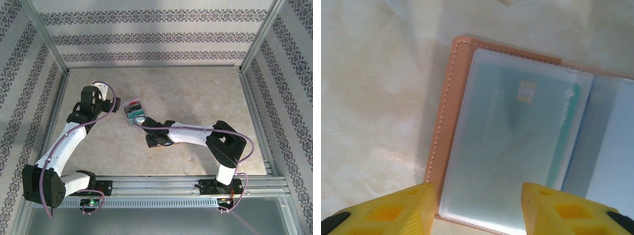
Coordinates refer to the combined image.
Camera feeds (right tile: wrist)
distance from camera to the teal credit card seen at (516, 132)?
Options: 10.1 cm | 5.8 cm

10.1 cm

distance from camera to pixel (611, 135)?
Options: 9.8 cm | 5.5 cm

9.8 cm

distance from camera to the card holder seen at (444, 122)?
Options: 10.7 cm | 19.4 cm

10.7 cm

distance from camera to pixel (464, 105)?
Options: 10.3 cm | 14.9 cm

10.3 cm

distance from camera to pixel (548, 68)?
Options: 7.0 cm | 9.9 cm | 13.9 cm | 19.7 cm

9.9 cm

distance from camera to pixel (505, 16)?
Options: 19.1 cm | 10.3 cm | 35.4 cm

10.3 cm

